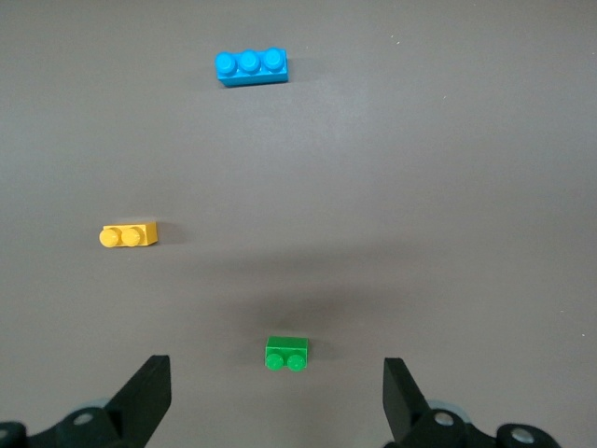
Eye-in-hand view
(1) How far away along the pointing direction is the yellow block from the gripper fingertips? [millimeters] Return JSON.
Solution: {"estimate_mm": 344}
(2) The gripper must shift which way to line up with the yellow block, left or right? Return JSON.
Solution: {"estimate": "left"}
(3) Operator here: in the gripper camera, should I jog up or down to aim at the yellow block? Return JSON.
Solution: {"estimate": "up"}
